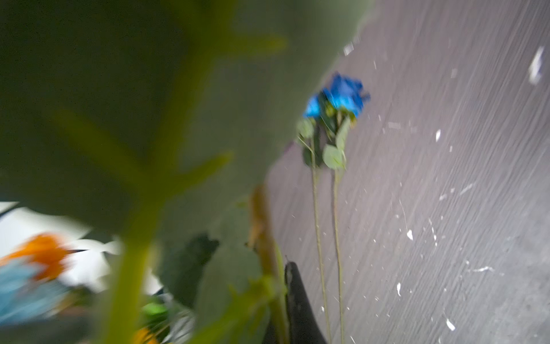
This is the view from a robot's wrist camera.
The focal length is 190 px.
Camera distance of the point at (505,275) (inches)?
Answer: 8.7 inches.
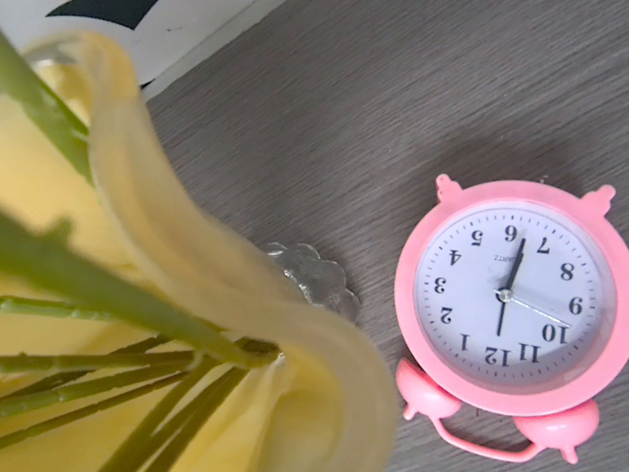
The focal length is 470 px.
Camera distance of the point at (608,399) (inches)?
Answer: 10.0 inches.
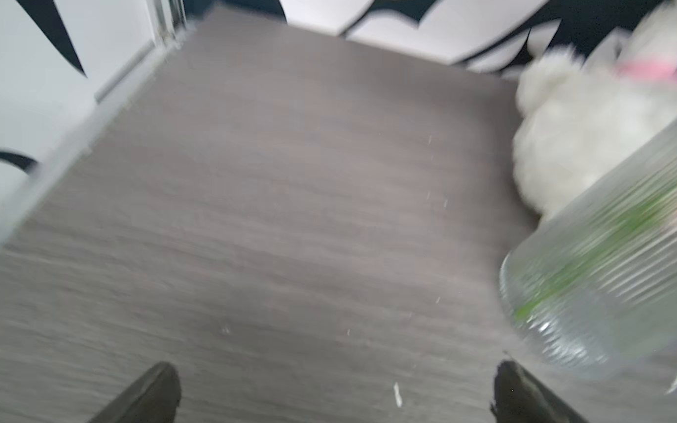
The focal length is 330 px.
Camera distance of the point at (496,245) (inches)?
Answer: 10.1 inches.
